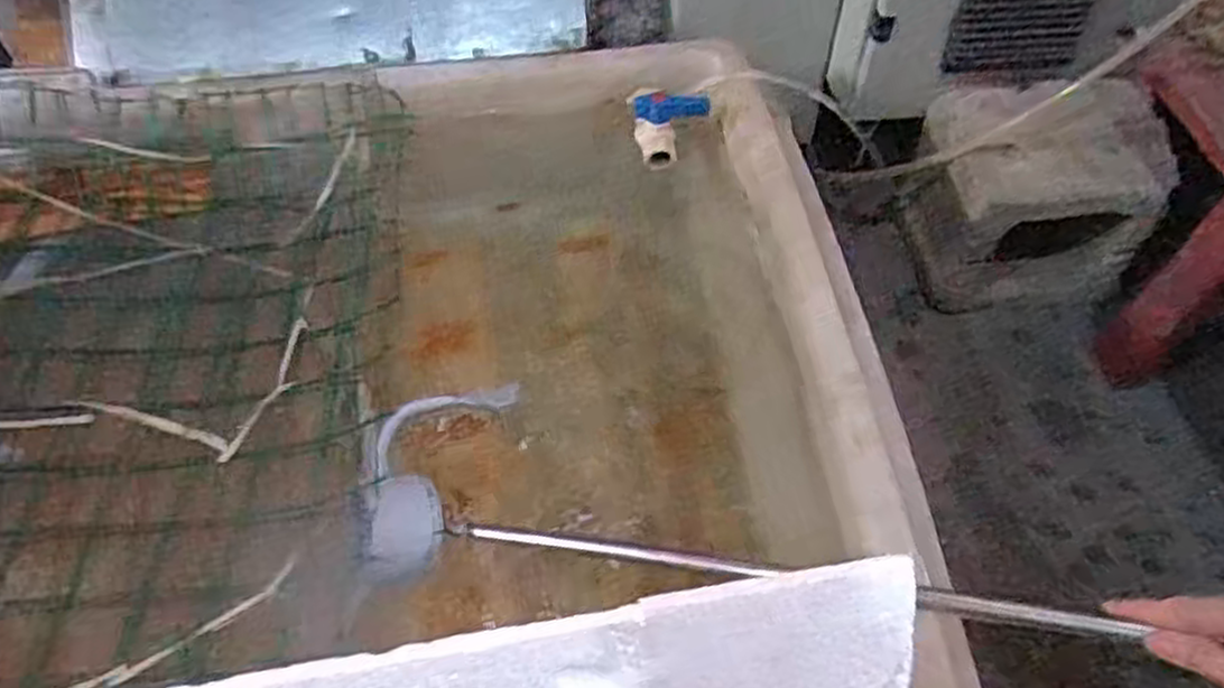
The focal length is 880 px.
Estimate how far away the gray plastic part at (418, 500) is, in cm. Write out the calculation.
Edges: (479, 391), (378, 578)
Physical size: about 17.3 cm
Size in pixels = sqrt((479 - 378)^2 + (578 - 391)^2) = 213 px
Depth = focal length * physical size / size in pixels = 880 * 17.3 / 213 = 71.5 cm
